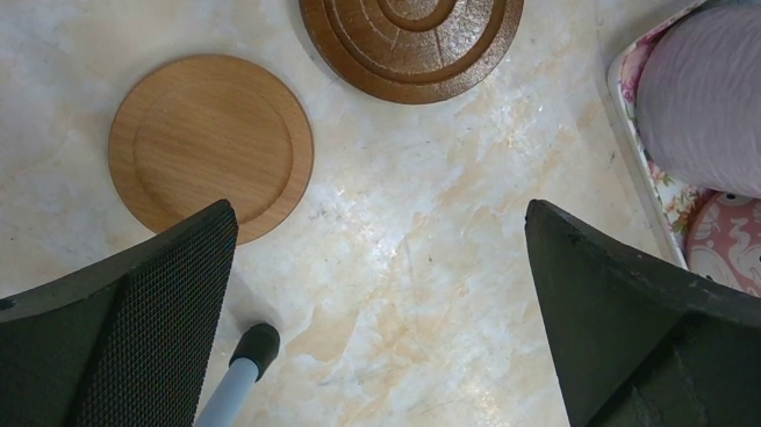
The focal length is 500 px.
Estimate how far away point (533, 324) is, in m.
0.297
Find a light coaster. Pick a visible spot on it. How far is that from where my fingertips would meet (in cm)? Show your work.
Where the fingertips would meet: pixel (380, 214), depth ≈ 14.9 cm
Light coaster: pixel (210, 142), depth ≈ 22.9 cm
Ahead = object depth − fingertip depth = 22.9 − 14.9 = 8.0 cm
Right of the fingertips ≈ -7.7 cm
Down from the fingertips ≈ -2.2 cm
Distance = √(ahead² + right² + down²) = √(8.0² + (-7.7)² + (-2.2)²) = 11.3 cm
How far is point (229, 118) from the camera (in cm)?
22.9
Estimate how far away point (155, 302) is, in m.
0.094
